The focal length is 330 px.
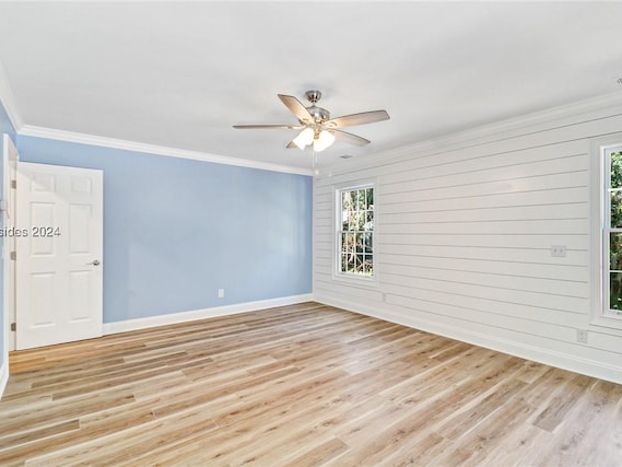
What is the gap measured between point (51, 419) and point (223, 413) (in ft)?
3.98

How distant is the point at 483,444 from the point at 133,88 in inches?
151

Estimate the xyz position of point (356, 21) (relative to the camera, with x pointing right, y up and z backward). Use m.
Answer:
(0.28, 1.27, -1.97)

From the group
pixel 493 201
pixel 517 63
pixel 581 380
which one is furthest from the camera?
pixel 493 201

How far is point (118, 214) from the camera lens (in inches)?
181

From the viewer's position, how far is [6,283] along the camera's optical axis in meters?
3.23

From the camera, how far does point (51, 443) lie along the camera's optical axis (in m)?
2.19

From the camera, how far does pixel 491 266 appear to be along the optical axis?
3.79 meters

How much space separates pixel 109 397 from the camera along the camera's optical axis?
278 centimetres

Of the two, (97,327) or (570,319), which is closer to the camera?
(570,319)

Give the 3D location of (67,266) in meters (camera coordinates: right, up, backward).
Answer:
(-2.95, -0.40, -4.15)

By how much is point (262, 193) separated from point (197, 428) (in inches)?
163

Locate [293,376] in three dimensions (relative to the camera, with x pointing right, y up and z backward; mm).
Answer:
(-158, -1353, -3134)

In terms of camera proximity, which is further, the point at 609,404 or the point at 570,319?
the point at 570,319

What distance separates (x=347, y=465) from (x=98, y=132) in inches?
177

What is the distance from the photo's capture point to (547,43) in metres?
2.14

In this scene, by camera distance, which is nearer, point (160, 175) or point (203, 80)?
point (203, 80)

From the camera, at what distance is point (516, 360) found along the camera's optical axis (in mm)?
3431

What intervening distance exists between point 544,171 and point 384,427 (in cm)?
296

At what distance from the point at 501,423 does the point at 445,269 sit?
2185 mm

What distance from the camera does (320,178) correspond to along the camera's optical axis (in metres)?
6.36

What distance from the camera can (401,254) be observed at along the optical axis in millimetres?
4856

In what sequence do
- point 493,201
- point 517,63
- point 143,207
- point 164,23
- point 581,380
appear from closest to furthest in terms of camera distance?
point 164,23, point 517,63, point 581,380, point 493,201, point 143,207
